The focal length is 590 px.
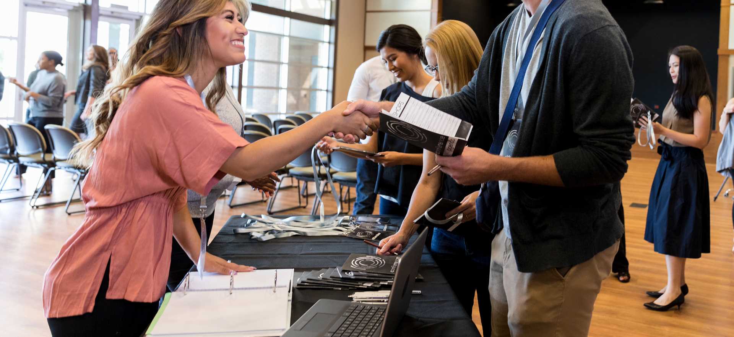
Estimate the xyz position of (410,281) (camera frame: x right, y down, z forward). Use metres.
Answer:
(0.09, 0.24, 1.23)

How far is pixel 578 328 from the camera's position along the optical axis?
4.54 feet

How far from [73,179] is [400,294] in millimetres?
6519

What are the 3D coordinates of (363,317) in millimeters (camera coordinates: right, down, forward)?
(-7, 318, 1256)

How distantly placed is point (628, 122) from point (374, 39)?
11525mm

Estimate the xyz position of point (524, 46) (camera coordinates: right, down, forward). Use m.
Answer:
(0.38, -0.30, 1.43)

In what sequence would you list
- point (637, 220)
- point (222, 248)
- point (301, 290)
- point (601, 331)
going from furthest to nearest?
point (637, 220)
point (601, 331)
point (222, 248)
point (301, 290)

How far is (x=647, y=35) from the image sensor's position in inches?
548

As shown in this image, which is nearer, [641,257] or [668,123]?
[668,123]

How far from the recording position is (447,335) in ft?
3.97

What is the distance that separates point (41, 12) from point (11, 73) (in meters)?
1.03

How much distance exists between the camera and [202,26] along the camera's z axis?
1425 millimetres

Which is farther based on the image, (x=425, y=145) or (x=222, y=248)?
(x=222, y=248)

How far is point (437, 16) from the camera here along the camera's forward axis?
1162cm

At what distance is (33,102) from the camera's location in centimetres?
726

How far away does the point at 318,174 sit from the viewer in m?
6.25

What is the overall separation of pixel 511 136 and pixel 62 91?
7174 mm

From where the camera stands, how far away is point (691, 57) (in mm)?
3533

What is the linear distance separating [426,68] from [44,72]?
6.22 meters

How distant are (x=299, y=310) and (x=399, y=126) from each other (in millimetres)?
478

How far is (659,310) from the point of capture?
3521 millimetres

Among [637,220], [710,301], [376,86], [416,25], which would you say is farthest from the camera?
[416,25]

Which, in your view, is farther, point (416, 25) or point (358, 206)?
point (416, 25)
